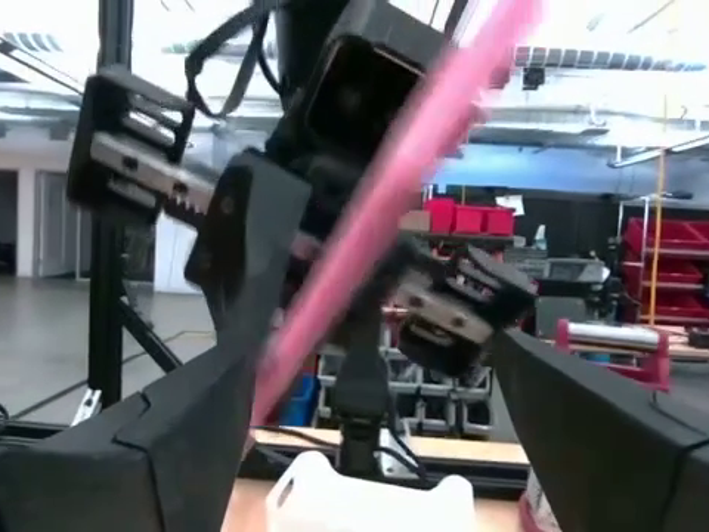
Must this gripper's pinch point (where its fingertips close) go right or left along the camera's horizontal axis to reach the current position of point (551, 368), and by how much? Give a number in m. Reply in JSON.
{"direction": "right", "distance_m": 0.030}

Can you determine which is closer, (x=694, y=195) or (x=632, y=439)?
(x=632, y=439)

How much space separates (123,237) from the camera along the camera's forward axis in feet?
2.089

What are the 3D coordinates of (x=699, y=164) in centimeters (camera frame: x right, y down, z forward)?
(303.9, -89.2, 436.6)

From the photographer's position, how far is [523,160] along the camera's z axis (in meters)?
4.339

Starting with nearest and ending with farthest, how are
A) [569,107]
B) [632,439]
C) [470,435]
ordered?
[632,439], [470,435], [569,107]

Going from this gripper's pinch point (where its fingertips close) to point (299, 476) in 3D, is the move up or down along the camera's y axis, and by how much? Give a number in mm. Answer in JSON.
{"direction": "down", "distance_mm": 212}

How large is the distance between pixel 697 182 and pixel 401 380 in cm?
374.8

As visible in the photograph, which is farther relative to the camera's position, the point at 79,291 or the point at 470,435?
the point at 79,291

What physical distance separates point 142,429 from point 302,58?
20.3 cm

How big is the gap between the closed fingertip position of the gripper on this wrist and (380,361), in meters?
0.534

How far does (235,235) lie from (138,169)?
2.09 inches

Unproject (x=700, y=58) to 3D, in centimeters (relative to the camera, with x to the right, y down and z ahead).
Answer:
(273.3, -164.2, 391.9)

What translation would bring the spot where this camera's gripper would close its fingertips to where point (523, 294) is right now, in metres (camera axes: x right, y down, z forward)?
(0.062, -0.008, 0.082)

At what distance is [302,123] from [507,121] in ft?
14.868

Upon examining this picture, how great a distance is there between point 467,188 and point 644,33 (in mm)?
1706

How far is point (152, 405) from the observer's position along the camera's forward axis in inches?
2.63

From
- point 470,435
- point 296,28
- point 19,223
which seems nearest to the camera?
point 296,28

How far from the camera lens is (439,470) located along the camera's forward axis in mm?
683

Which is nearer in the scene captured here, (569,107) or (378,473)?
(378,473)

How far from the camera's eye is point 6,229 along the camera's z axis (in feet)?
15.788

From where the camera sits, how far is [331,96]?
7.09 inches

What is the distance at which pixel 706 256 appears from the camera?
3113 millimetres

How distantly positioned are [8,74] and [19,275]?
6.804 ft

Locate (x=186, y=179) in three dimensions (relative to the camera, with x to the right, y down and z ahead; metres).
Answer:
(-0.065, -0.033, 0.181)

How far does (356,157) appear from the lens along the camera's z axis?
194mm

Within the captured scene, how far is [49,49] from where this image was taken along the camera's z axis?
13.855ft
